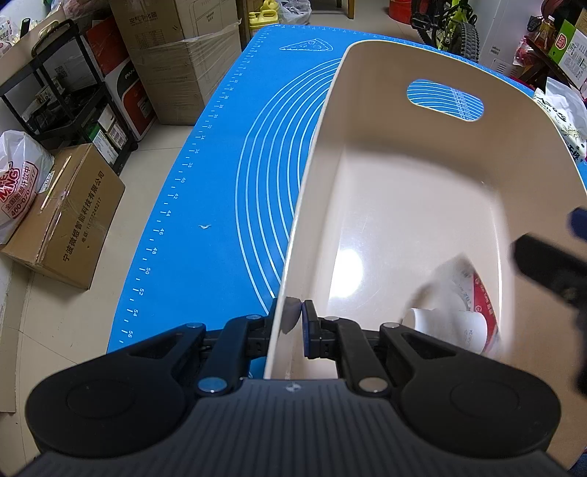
Query: Of the beige plastic bin at x=421, y=110 and point x=280, y=43, which one is farther from the camera? Reply in plain English.
Result: Point x=280, y=43 is more distant.
Query: the depth at the mat at x=234, y=191? A rough figure will do. Reply in plain English.
Result: I'd say 25 cm.
Query: Point x=161, y=455 and point x=85, y=95: how much farther off is the second one? A rough figure will do. Reply in plain English.
Result: It's 58 cm farther away.
Query: I want to know how far point x=342, y=20 is from the camera. A rough figure will do. Reply in plain English.
Result: Roughly 138 cm from the viewpoint.
Query: Would you say point x=167, y=161 is behind point x=316, y=272, depth-wise, from the camera's view?
Result: yes
